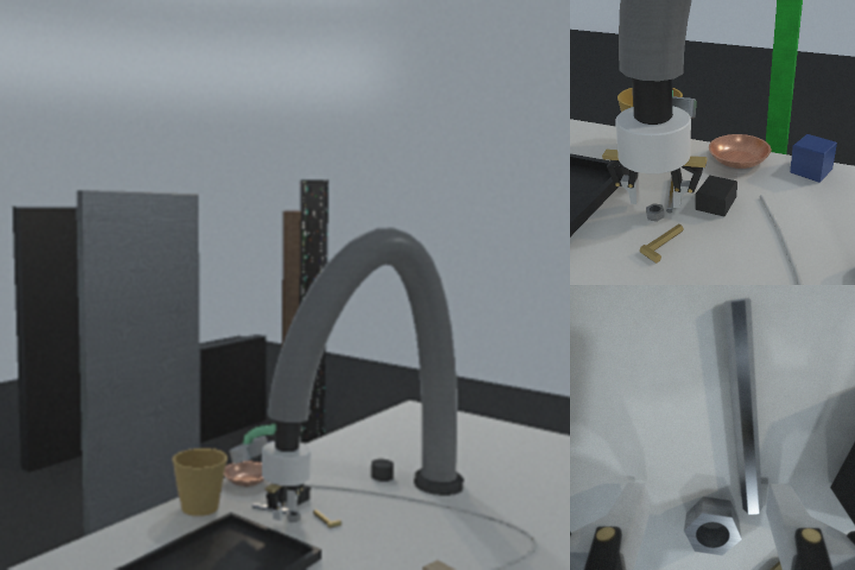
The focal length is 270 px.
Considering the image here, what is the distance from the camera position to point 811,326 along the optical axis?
0.276ft

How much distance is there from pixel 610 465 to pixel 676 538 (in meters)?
0.043

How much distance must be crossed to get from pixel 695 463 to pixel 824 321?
6.4 centimetres

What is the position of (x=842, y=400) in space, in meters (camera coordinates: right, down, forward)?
(0.043, -0.009, 0.093)

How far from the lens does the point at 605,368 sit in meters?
0.089

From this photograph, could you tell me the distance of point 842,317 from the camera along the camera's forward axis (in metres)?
0.083

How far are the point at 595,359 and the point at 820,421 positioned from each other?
78 millimetres

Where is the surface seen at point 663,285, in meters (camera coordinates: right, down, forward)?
(-0.014, -0.042, 0.080)

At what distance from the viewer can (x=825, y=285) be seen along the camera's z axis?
0.080 m

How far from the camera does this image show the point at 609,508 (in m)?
0.112

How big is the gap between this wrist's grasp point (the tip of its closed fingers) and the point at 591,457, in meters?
0.047

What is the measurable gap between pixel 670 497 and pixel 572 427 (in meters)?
0.045

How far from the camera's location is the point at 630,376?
0.090 m

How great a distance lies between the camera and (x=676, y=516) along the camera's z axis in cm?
11.3

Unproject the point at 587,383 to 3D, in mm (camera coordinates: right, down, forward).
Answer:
(-42, -15, 91)

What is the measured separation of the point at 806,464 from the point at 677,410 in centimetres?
5.2

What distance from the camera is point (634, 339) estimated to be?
85mm

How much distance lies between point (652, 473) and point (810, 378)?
2.61 inches

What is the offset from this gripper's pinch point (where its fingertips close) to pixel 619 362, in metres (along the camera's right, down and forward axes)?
(-0.029, -0.047, -0.011)

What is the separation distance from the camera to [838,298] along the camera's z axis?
0.081 m
